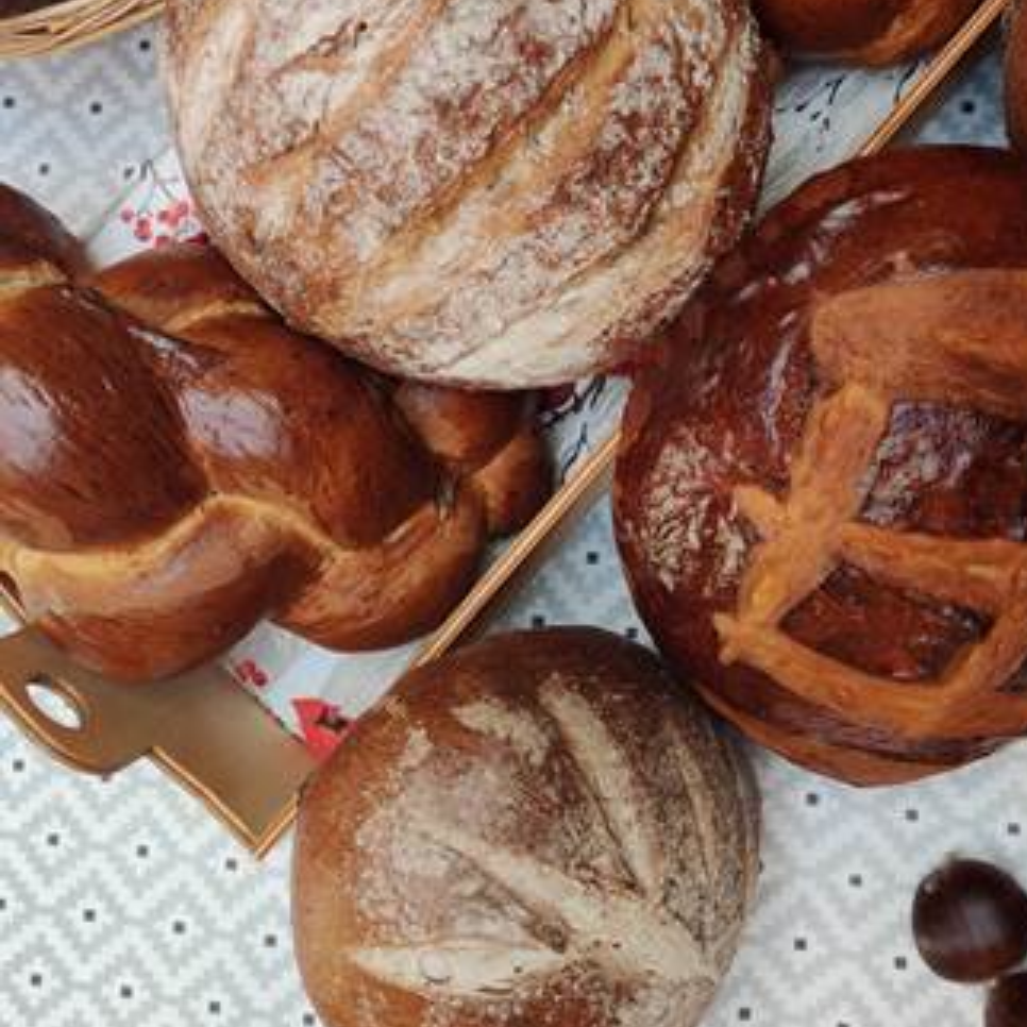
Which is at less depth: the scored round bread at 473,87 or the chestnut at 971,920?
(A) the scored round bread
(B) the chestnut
(A)
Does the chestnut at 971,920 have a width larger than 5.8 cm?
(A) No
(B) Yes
(A)
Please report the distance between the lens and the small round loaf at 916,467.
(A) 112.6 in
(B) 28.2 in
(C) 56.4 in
(B)
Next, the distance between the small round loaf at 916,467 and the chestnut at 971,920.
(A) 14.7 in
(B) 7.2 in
(B)
